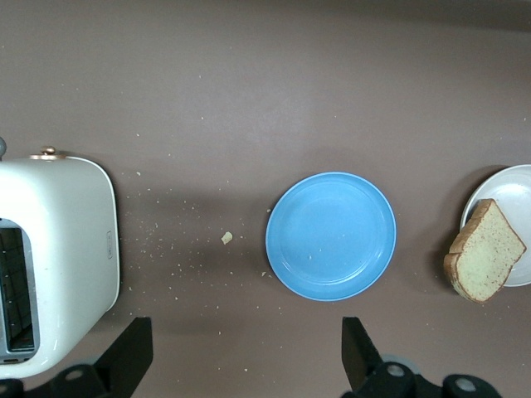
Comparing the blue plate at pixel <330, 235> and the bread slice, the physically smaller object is the bread slice.
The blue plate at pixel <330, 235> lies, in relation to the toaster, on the right side of it in the image.
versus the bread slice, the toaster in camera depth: closer
